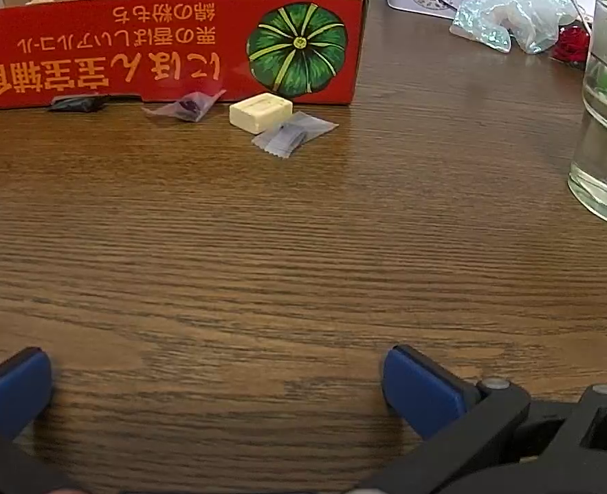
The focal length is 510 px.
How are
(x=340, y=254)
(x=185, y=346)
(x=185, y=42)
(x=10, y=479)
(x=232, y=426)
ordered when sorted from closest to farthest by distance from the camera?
1. (x=10, y=479)
2. (x=232, y=426)
3. (x=185, y=346)
4. (x=340, y=254)
5. (x=185, y=42)

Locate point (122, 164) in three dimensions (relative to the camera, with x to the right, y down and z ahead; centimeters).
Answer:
(-8.9, -4.1, 24.0)

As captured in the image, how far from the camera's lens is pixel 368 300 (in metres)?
0.187

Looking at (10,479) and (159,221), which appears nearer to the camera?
(10,479)

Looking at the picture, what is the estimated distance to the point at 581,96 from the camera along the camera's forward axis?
0.398m

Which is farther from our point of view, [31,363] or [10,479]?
[31,363]

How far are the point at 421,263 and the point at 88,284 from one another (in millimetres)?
130

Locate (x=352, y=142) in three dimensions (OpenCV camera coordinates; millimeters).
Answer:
(28, -56, 276)

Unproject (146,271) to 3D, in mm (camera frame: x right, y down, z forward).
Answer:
(-58, 9, 186)

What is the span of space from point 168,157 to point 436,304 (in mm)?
149

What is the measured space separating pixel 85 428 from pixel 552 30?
541mm

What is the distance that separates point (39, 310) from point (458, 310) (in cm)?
15.3

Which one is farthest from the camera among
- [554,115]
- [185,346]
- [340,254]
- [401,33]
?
[401,33]

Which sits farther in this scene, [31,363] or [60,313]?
[60,313]

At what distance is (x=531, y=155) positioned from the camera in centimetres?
29.3

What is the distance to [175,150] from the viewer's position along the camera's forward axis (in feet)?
0.837

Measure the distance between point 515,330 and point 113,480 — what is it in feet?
0.482

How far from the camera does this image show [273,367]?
0.522 ft

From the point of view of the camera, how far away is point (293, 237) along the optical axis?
210 mm

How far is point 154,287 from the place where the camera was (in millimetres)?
180

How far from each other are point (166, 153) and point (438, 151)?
150 mm

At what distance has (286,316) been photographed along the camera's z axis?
17.6 centimetres

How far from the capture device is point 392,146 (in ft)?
0.912
